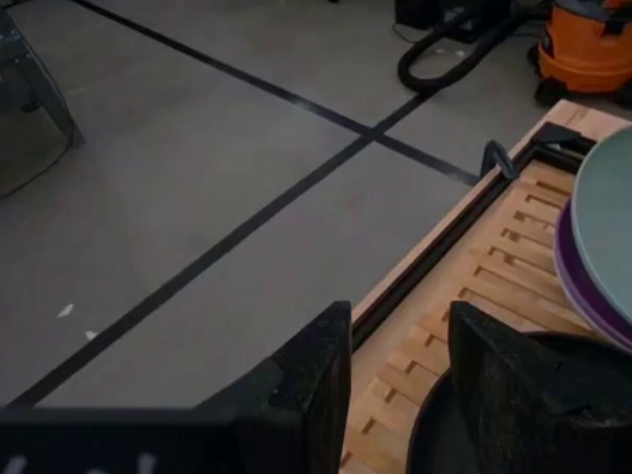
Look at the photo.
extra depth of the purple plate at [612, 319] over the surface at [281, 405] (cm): 24
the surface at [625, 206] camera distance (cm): 35
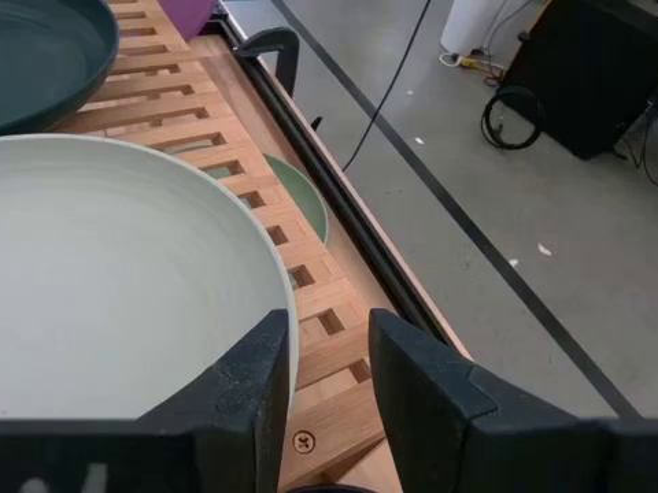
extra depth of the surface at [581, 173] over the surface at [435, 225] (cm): 42
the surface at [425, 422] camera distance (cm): 7
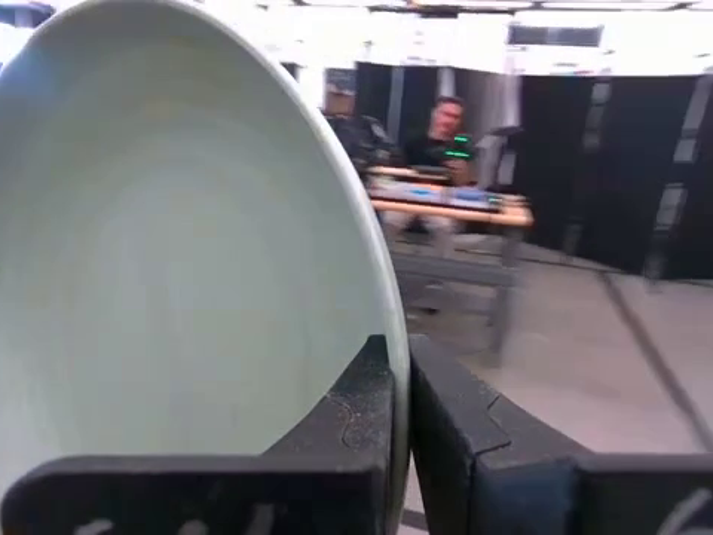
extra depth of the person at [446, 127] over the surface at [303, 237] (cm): 373
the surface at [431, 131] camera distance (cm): 395
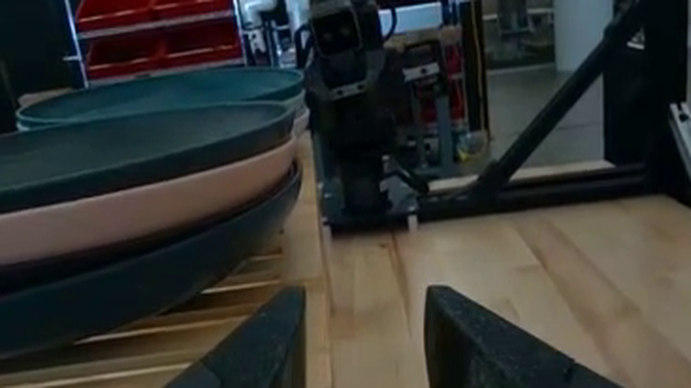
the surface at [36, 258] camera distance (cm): 15
